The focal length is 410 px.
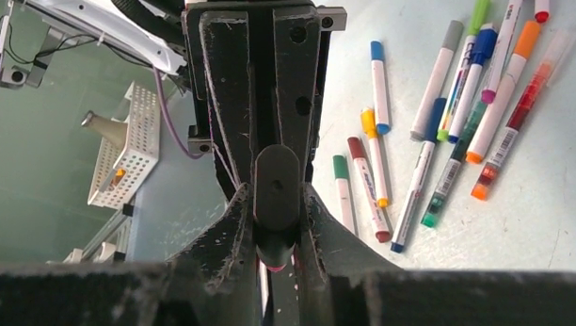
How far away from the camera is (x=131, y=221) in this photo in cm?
92.6

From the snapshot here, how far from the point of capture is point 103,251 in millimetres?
977

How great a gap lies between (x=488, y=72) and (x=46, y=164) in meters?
1.75

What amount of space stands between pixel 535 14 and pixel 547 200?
15.8 centimetres

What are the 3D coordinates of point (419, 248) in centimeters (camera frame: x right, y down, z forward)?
(10.8, 7.0, 33.9)

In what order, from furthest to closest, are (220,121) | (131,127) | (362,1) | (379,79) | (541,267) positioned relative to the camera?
(131,127) → (362,1) → (379,79) → (541,267) → (220,121)

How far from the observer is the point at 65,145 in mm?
1630

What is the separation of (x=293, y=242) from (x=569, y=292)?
0.282 ft

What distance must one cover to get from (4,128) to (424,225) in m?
1.69

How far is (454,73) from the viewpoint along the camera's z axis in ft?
1.22

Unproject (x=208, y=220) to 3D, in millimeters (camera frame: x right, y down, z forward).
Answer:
(-124, 89, 635)

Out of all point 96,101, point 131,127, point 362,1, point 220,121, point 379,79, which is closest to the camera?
point 220,121

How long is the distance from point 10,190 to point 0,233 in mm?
234

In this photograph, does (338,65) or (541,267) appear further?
(338,65)

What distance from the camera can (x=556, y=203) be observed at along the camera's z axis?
27.2 cm

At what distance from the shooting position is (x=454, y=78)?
0.37m

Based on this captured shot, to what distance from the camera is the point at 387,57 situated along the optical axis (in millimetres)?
451

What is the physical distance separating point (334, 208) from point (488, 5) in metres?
0.24

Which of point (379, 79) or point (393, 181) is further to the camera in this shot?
point (379, 79)

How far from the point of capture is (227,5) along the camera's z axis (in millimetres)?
180

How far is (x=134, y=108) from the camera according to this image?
99.4 centimetres

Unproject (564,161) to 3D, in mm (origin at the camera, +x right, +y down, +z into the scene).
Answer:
(187, -1, 275)

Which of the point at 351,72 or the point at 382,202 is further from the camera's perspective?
the point at 351,72
